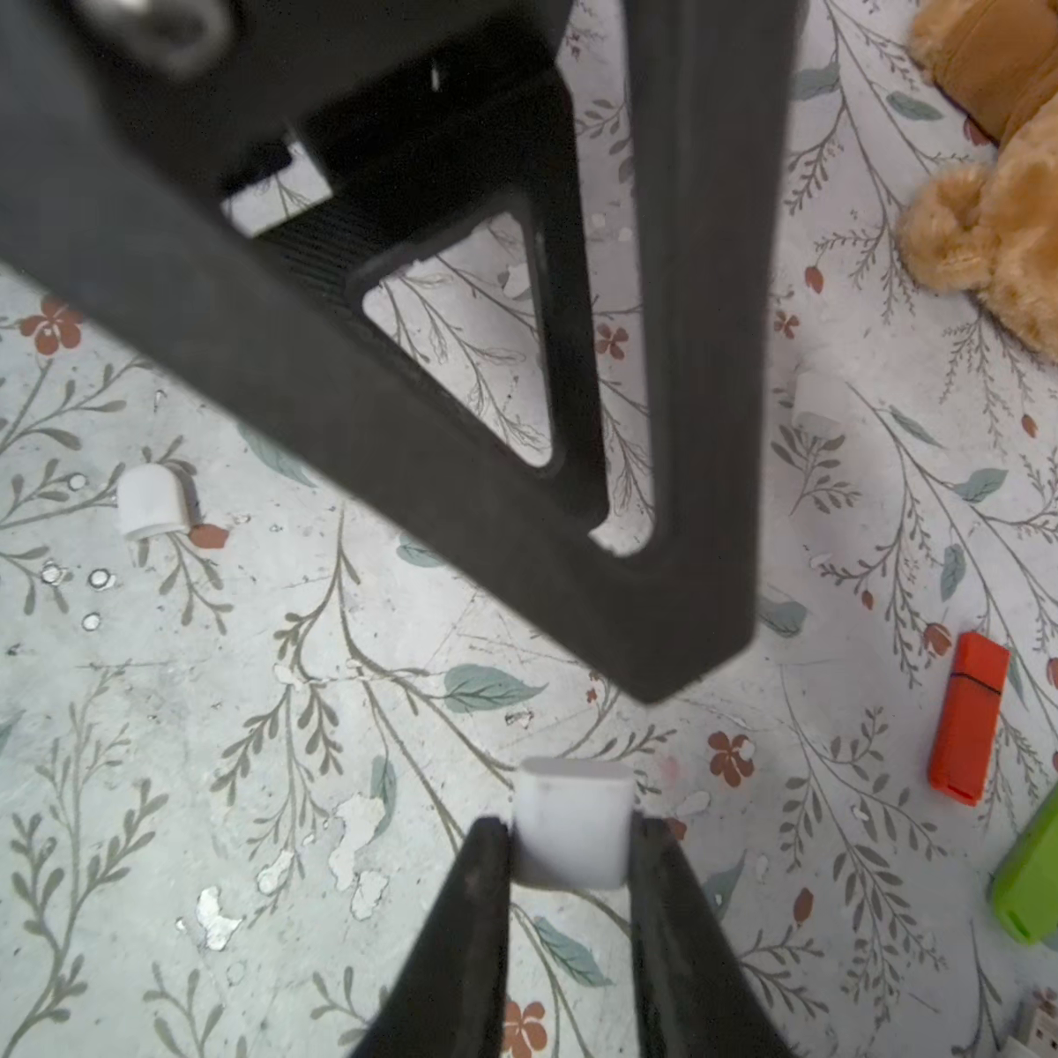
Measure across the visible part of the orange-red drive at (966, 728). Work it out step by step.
True span ~ 5.6 cm
Edges: (952, 798), (985, 638)
Span in pixels = sqrt((985 - 952)**2 + (798 - 638)**2) = 163 px
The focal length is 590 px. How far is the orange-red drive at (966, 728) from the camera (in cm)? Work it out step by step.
Distance from the camera = focal length * true span / span in pixels = 590 * 5.6 / 163 = 20.3 cm
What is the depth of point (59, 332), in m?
0.19
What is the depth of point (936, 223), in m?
0.24
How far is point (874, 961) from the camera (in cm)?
19.3
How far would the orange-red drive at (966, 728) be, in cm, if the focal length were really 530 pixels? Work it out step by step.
Distance from the camera = focal length * true span / span in pixels = 530 * 5.6 / 163 = 18.2 cm
